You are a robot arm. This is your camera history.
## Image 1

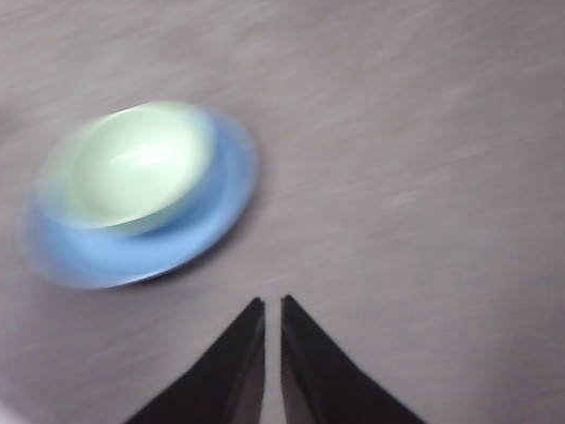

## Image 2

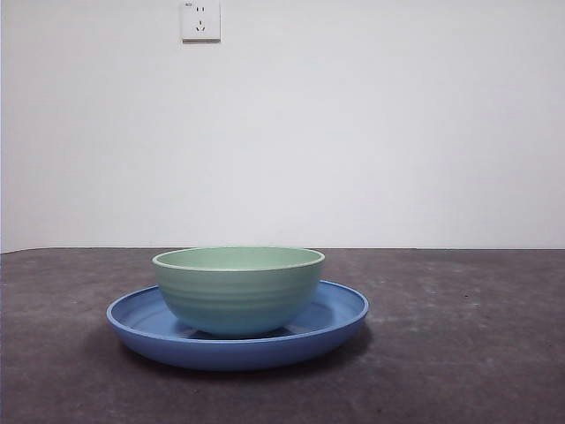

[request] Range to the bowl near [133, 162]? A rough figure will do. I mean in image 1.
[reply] 0.48 m
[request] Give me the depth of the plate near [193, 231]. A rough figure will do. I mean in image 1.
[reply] 0.44 m
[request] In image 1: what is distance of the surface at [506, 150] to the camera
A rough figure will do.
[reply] 0.46 m
